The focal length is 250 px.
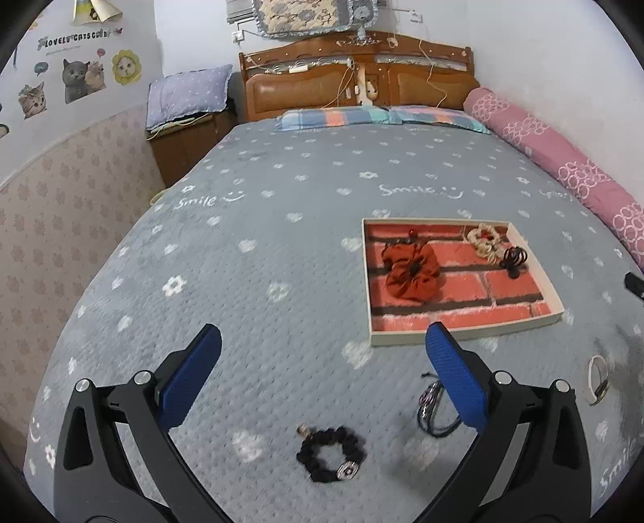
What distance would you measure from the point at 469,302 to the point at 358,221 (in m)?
0.279

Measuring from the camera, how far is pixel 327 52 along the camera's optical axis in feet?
4.423

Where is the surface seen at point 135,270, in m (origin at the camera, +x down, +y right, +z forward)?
(0.033, -0.419, 0.444)

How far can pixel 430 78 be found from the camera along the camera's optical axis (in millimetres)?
1333

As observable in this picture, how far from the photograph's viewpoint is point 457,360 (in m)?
0.079

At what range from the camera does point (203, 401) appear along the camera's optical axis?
0.245 metres

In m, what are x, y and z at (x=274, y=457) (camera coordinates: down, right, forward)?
(0.216, -0.051, 0.198)

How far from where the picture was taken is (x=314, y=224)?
0.519 m

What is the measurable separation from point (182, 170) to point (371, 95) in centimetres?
146.6

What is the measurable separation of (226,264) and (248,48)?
6.077ft

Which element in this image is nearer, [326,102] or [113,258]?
[113,258]

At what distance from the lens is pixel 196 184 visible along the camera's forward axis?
75.9cm

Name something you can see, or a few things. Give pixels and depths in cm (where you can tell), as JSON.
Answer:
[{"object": "cream scrunchie", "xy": [484, 241], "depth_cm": 39.5}, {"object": "grey bedspread", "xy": [262, 282], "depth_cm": 40.1}, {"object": "black bead bracelet", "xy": [331, 453]}, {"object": "brick-patterned tray", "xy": [463, 334], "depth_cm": 27.2}, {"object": "rust scrunchie", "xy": [411, 272], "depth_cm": 34.7}]

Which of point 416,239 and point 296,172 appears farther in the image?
point 296,172

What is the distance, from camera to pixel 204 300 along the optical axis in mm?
374

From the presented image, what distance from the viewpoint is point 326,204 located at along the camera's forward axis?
57.8 cm

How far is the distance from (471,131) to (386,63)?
81.5cm

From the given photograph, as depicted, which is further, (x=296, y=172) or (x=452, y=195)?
(x=296, y=172)
